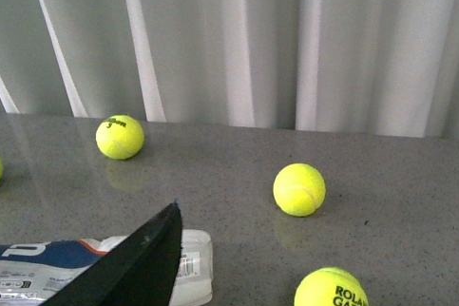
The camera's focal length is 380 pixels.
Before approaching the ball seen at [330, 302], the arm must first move 3 cm to the right and 22 cm down.
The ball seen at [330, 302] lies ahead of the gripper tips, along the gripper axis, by 13 cm.
